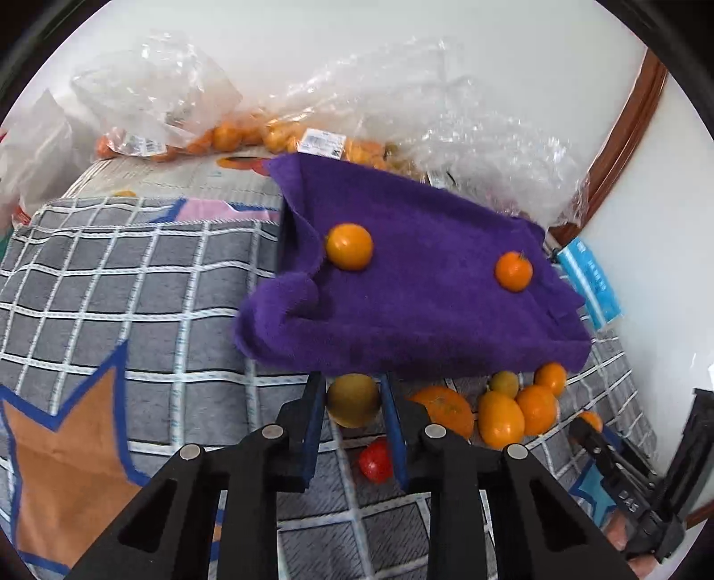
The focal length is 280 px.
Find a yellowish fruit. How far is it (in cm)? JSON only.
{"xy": [353, 395], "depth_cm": 11.3}
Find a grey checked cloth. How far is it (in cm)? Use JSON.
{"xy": [134, 279], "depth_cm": 14.1}
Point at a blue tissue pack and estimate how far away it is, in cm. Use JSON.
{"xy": [576, 258], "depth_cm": 34.2}
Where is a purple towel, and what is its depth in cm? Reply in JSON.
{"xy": [427, 311], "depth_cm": 20.3}
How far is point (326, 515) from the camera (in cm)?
10.3
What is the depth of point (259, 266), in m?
0.183
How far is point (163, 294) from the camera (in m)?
0.143
